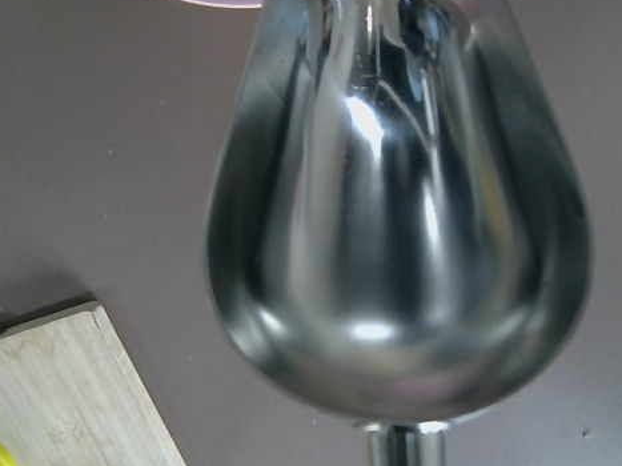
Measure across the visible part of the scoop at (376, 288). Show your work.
Physical size ≈ 8.4 cm
Endpoints: (210, 292), (587, 283)
Size in the image = √((587 − 210)² + (292 − 283)²) = 377 px
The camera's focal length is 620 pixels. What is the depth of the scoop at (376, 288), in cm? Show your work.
Depth = focal length × physical size / size in the image = 620 × 8.4 / 377 = 13.8 cm
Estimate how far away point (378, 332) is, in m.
0.124
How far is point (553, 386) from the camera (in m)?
0.425
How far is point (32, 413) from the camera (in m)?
0.380
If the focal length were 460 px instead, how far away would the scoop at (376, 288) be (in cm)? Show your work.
Depth = focal length × physical size / size in the image = 460 × 8.4 / 377 = 10.2 cm
